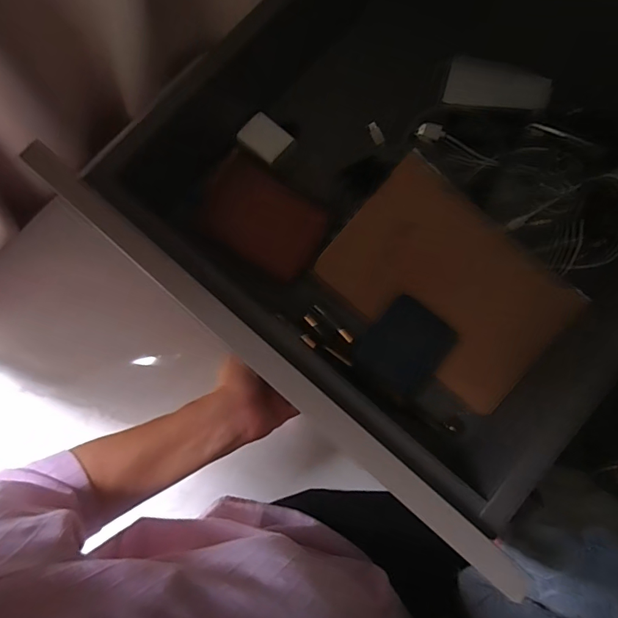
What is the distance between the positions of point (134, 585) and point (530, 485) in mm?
242

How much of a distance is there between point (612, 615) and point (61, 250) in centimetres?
71.5

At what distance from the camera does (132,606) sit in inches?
7.36

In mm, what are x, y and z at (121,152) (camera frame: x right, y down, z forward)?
(-143, -120, 342)

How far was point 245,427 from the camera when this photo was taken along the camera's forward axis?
397 millimetres

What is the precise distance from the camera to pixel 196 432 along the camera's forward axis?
15.07 inches

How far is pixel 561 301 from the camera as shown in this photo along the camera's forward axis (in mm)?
397

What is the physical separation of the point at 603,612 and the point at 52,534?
411 millimetres

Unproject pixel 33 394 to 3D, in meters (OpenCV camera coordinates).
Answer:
(-0.375, 0.116, 0.605)

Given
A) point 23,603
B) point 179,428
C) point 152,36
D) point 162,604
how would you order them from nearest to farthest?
point 23,603
point 162,604
point 179,428
point 152,36

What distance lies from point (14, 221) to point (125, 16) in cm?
32.0

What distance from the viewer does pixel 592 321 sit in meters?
0.380

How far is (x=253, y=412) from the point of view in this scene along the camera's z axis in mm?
404

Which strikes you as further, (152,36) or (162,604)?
(152,36)

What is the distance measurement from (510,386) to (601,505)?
0.773 m

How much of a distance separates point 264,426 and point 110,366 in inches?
12.04

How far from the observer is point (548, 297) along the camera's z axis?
400mm

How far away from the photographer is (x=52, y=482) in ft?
1.087

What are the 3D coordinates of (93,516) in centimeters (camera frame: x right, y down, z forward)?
(-18.0, 17.3, 36.9)

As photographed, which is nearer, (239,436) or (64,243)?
(239,436)

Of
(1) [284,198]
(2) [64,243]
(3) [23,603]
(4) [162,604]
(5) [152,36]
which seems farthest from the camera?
(2) [64,243]

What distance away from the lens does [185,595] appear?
208 mm

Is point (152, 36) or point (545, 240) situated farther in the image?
point (152, 36)
